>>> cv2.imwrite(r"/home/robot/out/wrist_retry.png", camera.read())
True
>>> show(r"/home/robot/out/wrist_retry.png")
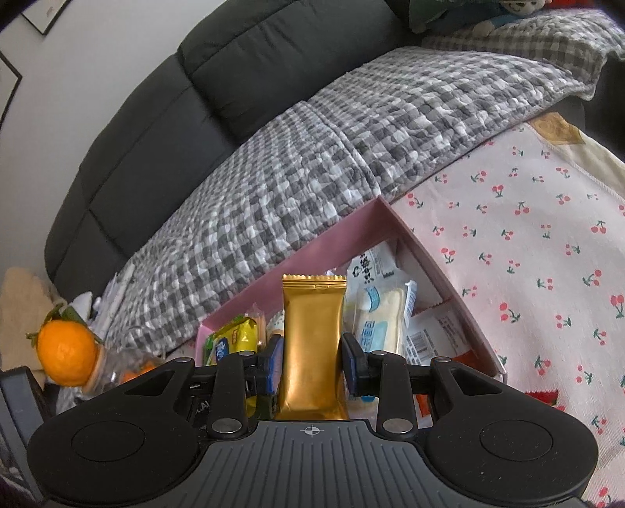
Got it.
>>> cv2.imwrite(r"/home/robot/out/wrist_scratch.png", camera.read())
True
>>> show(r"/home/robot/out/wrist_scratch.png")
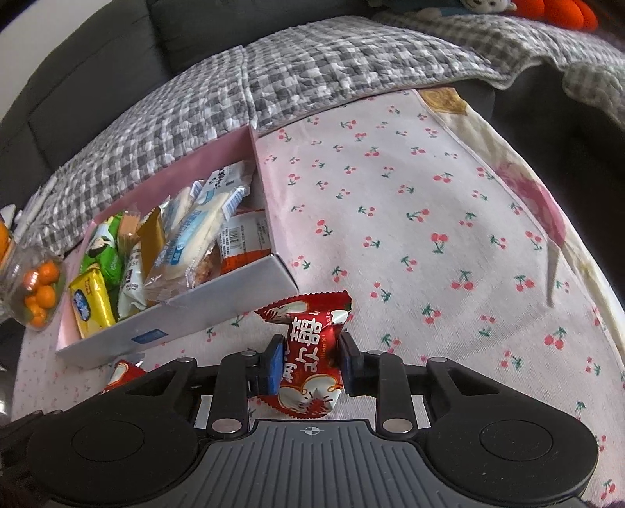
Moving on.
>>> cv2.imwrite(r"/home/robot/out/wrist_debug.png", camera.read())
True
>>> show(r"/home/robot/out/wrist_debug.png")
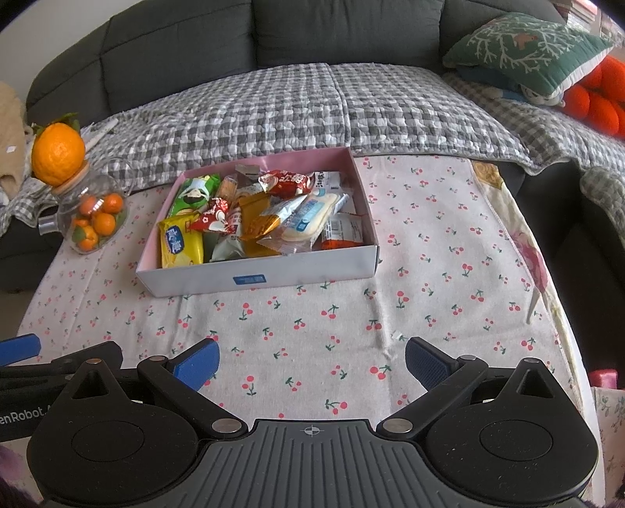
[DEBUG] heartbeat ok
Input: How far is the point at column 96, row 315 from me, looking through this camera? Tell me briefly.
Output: 29.4 centimeters.
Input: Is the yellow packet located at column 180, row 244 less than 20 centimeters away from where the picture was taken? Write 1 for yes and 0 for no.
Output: 0
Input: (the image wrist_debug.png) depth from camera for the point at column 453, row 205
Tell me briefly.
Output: Roughly 33.8 centimeters.
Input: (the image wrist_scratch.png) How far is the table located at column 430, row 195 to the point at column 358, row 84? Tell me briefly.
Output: Just about 17.4 centimeters.
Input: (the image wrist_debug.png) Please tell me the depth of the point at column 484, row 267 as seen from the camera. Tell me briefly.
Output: The point at column 484, row 267 sits about 27.4 centimeters away.
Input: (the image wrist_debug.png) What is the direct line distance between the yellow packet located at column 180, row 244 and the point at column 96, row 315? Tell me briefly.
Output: About 15.7 centimeters, straight-line.
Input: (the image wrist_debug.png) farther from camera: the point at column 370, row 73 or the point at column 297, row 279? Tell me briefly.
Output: the point at column 370, row 73
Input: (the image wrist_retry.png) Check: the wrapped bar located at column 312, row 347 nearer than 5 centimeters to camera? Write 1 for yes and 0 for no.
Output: 0
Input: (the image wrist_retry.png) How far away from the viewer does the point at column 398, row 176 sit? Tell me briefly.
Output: Depth: 27.4 centimeters.
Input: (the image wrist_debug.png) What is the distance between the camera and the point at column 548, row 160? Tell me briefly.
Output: About 35.4 centimeters.
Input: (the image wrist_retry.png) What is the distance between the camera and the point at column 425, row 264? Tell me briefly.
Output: It's 19.2 centimeters away.
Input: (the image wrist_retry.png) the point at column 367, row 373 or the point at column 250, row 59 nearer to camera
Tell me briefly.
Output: The point at column 367, row 373 sits closer.
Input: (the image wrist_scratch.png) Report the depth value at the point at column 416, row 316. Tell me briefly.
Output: Approximately 16.4 centimeters.
